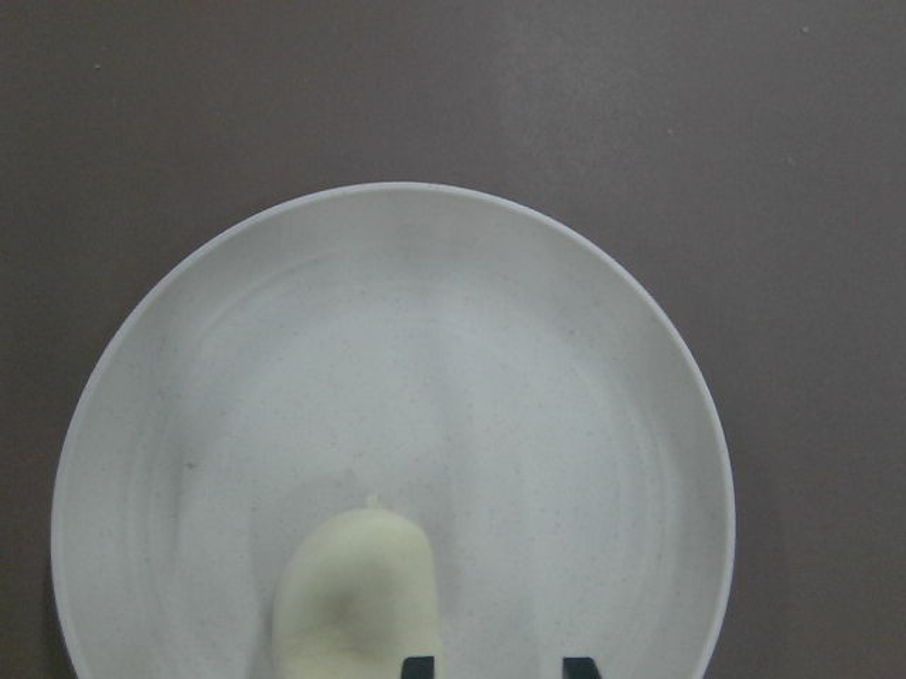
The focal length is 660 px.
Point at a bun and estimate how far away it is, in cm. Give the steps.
Location: (354, 593)
Opposite edges: (278, 590), (436, 590)
Apparent span = 436 − 278 = 158 px
Physical span ≈ 5.0 cm
Distance from the camera = focal length × physical span / apparent span = 660 × 5.0 / 158 = 20.9 cm
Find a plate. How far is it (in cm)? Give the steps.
Location: (425, 354)
Opposite edges: (68, 430), (722, 430)
Apparent span = 722 − 68 = 654 px
Physical span ≈ 20.7 cm
Distance from the camera = focal length × physical span / apparent span = 660 × 20.7 / 654 = 20.9 cm
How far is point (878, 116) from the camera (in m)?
0.278
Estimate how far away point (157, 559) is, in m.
0.201
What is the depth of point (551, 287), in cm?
22.8
